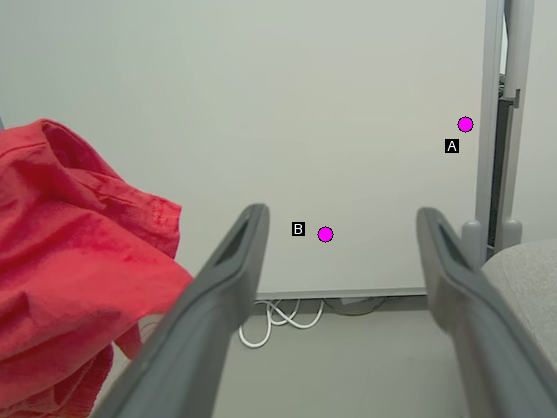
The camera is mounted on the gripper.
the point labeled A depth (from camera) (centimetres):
64.4
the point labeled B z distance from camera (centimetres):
80.0
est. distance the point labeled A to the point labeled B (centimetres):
35.9
